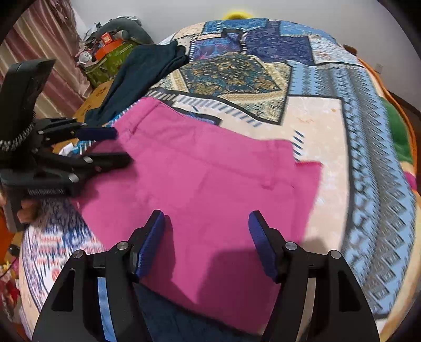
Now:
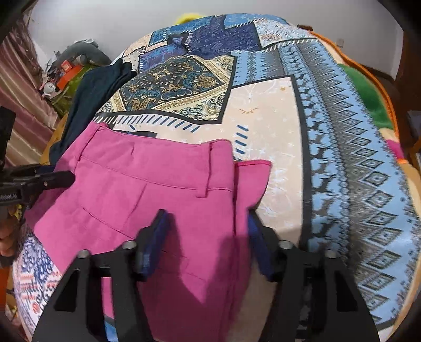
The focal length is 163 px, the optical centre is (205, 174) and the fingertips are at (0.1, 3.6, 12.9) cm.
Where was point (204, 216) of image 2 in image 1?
[270, 204]
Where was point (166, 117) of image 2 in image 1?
[231, 107]
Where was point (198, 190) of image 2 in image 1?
[264, 180]
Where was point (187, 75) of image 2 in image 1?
[249, 73]
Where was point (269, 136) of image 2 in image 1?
[322, 147]
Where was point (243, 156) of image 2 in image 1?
[300, 157]
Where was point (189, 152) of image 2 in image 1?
[255, 145]
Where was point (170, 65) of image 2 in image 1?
[233, 59]
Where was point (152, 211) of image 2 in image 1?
[218, 195]
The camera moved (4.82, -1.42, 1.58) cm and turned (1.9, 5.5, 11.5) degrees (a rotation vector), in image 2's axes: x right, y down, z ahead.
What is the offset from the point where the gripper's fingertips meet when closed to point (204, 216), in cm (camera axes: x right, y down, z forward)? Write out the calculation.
Same point in image 1: (270, 204)
Lens distortion: too large to triangulate
Depth by eye ≈ 11.2 cm
Right of the camera = (x - centre x) * depth / focal length = (204 - 205) * 11.2 / 163 = -0.1 cm
Down from the camera = (y - centre y) * depth / focal length = (216 - 174) * 11.2 / 163 = 2.9 cm
From the fingertips = (right, down, depth) - fingertips = (-0.1, 2.9, 11.2) - (0.1, 3.6, 12.9) = (-0.2, -0.7, -1.7) cm
If I closed now, would that point be between the fingertips? maybe
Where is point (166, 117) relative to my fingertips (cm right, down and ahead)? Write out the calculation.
Same point in image 1: (231, 107)
Lens distortion: too large to triangulate
Depth by eye ≈ 19.4 cm
Right of the camera ≈ -5.0 cm
Down from the camera ≈ -7.3 cm
From the fingertips = (right, down, depth) - fingertips = (-5.0, -7.3, 19.4) - (0.1, 3.6, 12.9) = (-5.1, -10.9, 6.5) cm
If I closed now, would that point be between the fingertips? no
